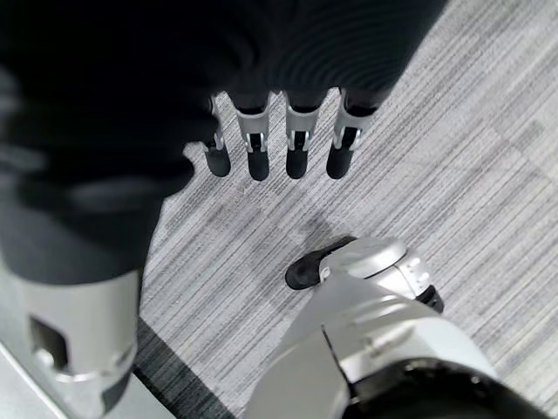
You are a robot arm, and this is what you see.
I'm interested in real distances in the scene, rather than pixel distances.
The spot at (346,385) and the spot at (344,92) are 13.8 centimeters apart.
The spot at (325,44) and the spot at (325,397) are 14.9 centimeters apart.
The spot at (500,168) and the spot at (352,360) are 57.9 centimeters apart.
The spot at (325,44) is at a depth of 6.7 centimeters.
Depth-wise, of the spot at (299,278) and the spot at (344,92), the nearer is the spot at (344,92).
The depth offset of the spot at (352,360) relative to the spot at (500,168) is -37.8 centimeters.
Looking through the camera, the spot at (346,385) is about 13.7 centimeters away.
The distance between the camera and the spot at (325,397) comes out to 13.7 centimeters.
